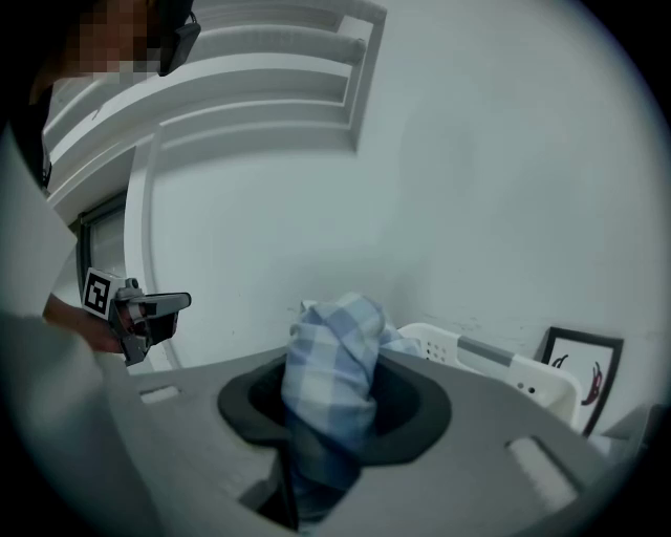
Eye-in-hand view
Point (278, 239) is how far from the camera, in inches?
It's about 22.5 inches away.
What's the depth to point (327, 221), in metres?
0.631 metres or so.
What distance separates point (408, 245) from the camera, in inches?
Somewhere near 19.7 inches.
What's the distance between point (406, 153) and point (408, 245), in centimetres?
They're about 29.9 centimetres apart.
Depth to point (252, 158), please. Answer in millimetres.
It's about 531 millimetres away.
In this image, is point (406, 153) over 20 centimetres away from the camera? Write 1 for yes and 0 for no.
1
